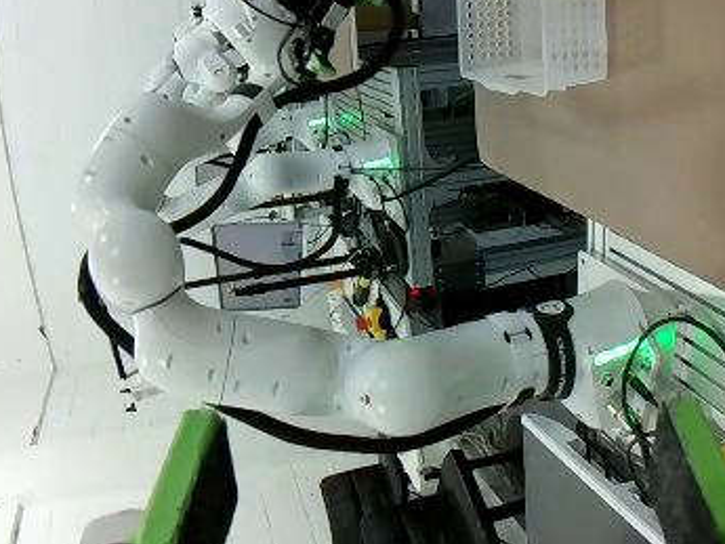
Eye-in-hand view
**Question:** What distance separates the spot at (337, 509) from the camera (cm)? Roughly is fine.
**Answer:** about 312 centimeters

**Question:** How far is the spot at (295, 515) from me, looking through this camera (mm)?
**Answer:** about 3362 millimeters

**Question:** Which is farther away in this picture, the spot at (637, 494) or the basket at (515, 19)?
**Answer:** the spot at (637, 494)

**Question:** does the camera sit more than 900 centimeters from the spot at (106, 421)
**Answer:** nope

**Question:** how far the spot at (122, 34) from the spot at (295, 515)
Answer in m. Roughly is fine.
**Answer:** about 2.49 meters

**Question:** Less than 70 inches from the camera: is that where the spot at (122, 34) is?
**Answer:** nope

